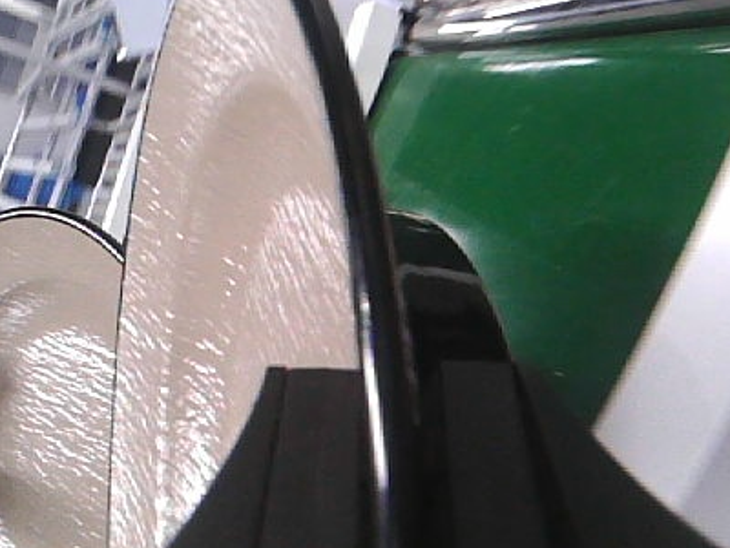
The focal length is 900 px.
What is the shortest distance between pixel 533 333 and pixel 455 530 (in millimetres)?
450

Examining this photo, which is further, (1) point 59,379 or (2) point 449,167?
(2) point 449,167

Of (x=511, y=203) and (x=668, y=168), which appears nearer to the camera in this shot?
(x=668, y=168)

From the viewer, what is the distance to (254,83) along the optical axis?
0.197 meters

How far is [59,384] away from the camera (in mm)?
386

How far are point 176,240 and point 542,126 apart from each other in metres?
0.378

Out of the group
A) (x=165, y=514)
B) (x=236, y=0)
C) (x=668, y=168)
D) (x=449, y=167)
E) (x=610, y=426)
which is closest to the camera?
(x=236, y=0)

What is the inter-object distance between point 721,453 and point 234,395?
0.618 feet

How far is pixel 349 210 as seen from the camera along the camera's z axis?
109 mm

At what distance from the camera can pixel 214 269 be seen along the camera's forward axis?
23.9 cm

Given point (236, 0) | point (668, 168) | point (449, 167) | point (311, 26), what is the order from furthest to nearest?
point (449, 167) > point (668, 168) > point (236, 0) > point (311, 26)

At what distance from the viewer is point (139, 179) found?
258mm

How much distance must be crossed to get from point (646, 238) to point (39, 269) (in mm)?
296

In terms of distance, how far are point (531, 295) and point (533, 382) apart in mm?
437

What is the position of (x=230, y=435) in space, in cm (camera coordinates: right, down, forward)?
(-3.3, 4.0, 23.4)

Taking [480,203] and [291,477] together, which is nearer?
[291,477]

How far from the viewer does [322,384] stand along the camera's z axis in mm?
108

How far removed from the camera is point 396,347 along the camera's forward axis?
0.333ft

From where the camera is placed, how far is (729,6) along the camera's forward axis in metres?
0.473

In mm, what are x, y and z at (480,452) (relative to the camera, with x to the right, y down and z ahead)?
(12, 18, 96)

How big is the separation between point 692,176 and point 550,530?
1.328ft

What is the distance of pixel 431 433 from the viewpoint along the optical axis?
0.327ft

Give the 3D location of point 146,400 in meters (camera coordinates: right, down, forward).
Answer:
(-0.061, 0.036, 0.263)
